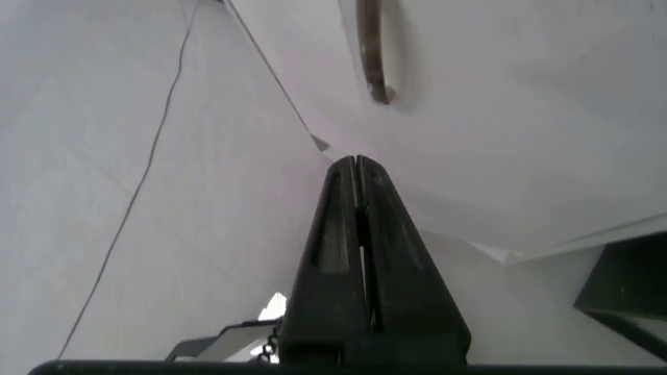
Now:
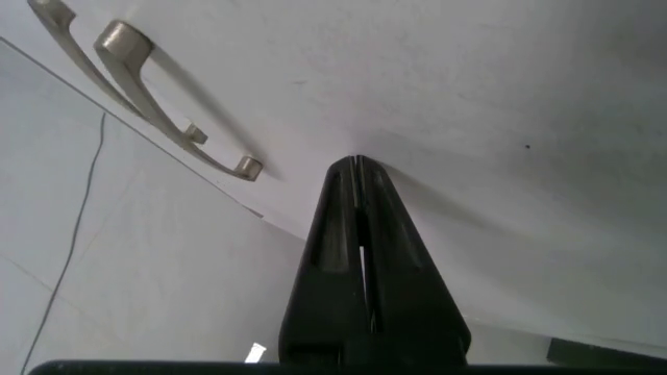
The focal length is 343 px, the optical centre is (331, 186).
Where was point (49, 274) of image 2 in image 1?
[130, 181]
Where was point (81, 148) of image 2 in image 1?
[162, 74]
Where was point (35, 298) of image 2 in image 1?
[118, 199]
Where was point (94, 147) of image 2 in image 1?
[173, 74]
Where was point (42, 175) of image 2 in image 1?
[126, 95]
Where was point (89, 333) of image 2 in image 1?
[161, 233]
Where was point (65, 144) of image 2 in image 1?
[147, 69]
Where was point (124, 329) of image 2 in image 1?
[192, 233]
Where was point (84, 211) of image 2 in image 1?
[163, 130]
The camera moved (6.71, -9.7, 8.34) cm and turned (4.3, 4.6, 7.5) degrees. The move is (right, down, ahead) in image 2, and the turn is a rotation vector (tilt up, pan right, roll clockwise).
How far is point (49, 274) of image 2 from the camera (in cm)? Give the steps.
Match in image 1: (130, 181)
Lens distortion: small
Without the rotation = (130, 181) rotated by (-4.3, -4.6, -7.5) degrees = (93, 237)
Shift in x = 93 - 49 = 44 px
Pixels from centre = 93 - 331 = -238 px
Depth = (focal length * move right - pixels from centre * move ahead) / shift = (343 * 6.71 - (-238) * 8.34) / 44 = (2301.53 - (-1984.92)) / 44 = 4286.45 / 44 = 97.4 cm
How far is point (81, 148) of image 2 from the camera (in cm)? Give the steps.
Match in image 1: (162, 74)
Lens distortion: small
Without the rotation = (162, 74) rotated by (-4.3, -4.6, -7.5) degrees = (118, 123)
Shift in x = 118 - 81 = 37 px
Pixels from centre = 118 - 331 = -213 px
Depth = (focal length * move right - pixels from centre * move ahead) / shift = (343 * 6.71 - (-213) * 8.34) / 37 = (2301.53 - (-1776.42)) / 37 = 4077.95 / 37 = 110.2 cm
